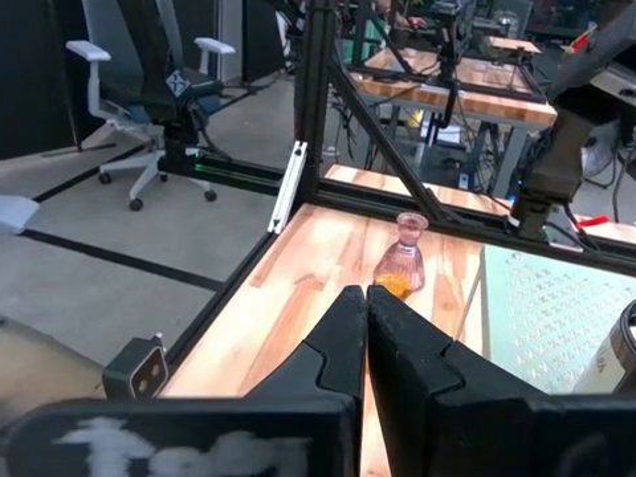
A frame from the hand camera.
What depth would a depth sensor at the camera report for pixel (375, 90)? around 1.63 m
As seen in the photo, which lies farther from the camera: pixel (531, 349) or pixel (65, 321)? pixel (65, 321)
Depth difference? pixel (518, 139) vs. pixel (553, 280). around 1.23 m
